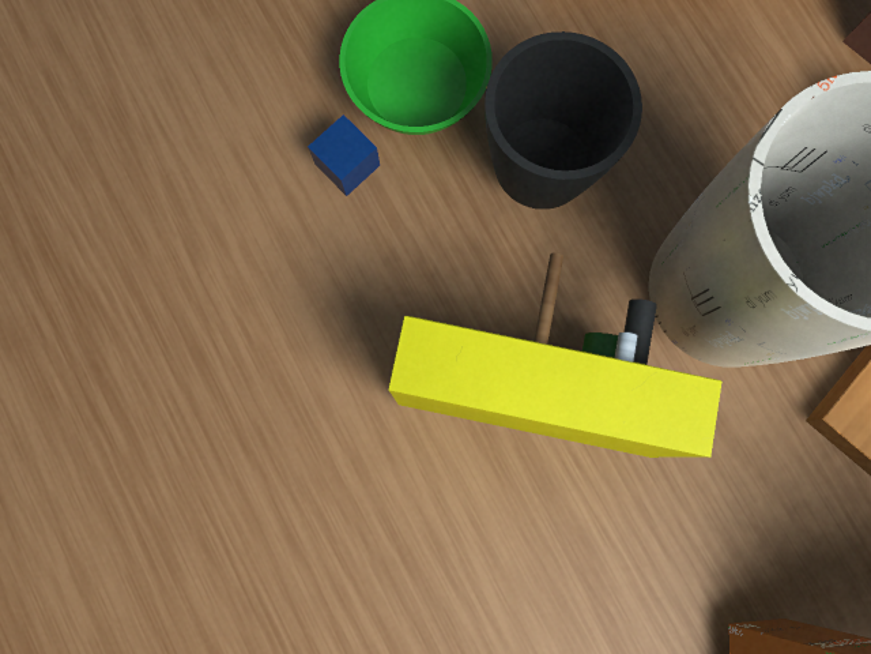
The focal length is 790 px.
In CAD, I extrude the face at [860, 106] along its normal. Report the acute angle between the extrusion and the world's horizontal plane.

0 degrees

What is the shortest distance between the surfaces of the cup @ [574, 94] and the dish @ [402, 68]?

1.1 cm

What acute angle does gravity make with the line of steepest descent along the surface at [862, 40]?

0 degrees

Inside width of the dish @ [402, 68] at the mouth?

7.4 cm

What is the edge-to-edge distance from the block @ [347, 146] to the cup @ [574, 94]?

5.8 cm

